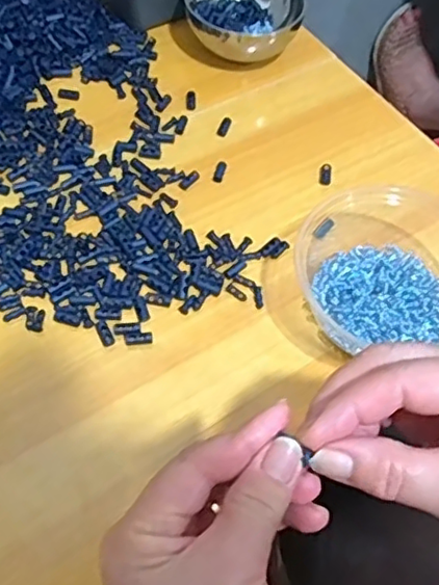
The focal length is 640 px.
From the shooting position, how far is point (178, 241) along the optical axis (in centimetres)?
48.6

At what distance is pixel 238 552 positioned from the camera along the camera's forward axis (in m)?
0.25

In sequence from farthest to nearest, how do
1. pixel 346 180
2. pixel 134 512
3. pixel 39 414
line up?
1. pixel 346 180
2. pixel 39 414
3. pixel 134 512

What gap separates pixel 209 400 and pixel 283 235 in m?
0.15

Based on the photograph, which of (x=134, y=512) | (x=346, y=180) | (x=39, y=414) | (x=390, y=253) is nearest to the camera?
(x=134, y=512)

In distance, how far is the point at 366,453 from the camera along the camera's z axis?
0.27 m

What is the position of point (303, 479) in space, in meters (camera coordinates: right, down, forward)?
(0.036, 0.081, 0.280)

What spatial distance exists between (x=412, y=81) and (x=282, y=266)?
2.720 feet

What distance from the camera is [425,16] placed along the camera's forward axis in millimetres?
1362

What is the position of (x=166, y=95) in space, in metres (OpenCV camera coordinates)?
(-0.048, -0.179, 0.569)

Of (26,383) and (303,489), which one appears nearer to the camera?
(303,489)

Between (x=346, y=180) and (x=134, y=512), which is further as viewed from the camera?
(x=346, y=180)

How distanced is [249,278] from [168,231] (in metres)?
0.07

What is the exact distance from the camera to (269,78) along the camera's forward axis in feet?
1.98

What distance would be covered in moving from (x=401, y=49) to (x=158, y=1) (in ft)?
2.22

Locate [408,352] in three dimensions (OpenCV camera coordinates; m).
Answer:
(0.085, 0.027, 0.288)

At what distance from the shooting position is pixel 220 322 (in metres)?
0.46

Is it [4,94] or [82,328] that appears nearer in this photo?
[82,328]

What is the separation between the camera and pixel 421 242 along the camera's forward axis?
0.50 m

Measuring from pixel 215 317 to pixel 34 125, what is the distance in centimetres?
23.7

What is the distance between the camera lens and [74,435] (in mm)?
400

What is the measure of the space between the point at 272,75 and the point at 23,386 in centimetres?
37.6

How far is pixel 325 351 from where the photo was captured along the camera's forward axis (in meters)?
0.45
